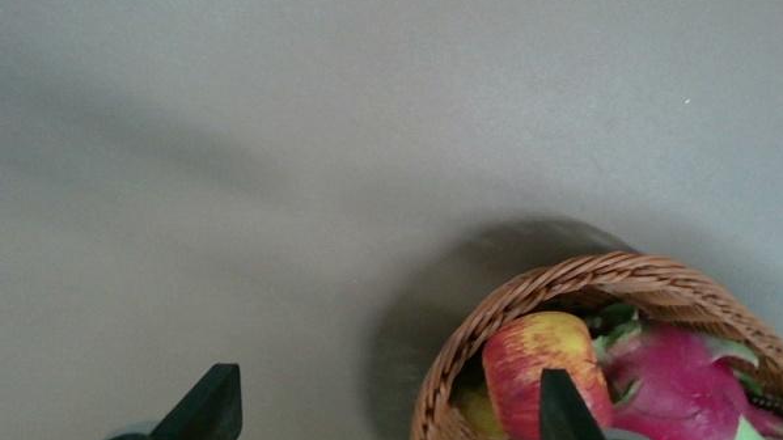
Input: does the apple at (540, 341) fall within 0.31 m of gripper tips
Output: Yes
